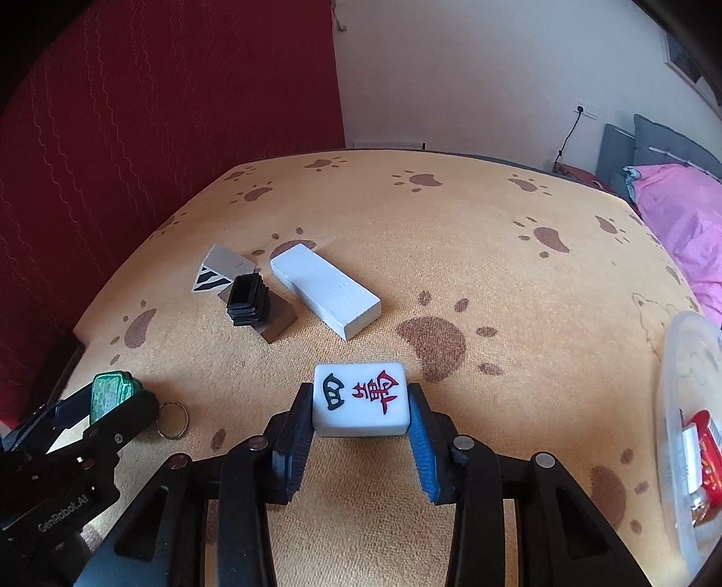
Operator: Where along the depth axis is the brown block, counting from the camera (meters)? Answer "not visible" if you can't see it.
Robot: 0.167 m.
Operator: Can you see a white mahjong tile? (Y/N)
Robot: Y.
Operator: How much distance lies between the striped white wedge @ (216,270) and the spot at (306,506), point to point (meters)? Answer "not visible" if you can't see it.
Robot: 0.174 m.
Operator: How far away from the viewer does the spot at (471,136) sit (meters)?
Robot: 1.185 m.
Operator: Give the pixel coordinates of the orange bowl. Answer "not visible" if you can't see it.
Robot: not visible
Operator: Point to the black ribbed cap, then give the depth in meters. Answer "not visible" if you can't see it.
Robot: (247,300), 0.145 m
